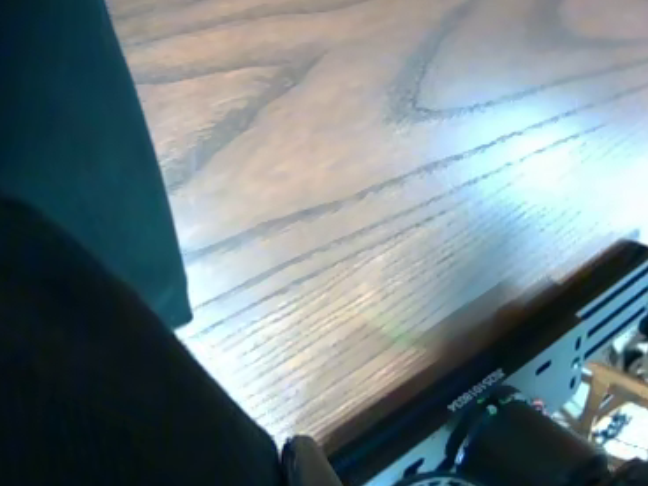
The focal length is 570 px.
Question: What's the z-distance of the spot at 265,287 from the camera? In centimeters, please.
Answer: Roughly 23.9 centimeters.

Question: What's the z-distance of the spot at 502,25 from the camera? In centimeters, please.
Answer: Roughly 27.1 centimeters.

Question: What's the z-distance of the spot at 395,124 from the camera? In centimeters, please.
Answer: Roughly 25.2 centimeters.

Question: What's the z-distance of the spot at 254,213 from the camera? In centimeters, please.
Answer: Roughly 22.2 centimeters.

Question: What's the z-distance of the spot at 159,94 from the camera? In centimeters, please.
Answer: Roughly 18.3 centimeters.

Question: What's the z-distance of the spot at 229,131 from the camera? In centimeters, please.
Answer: Roughly 20.4 centimeters.

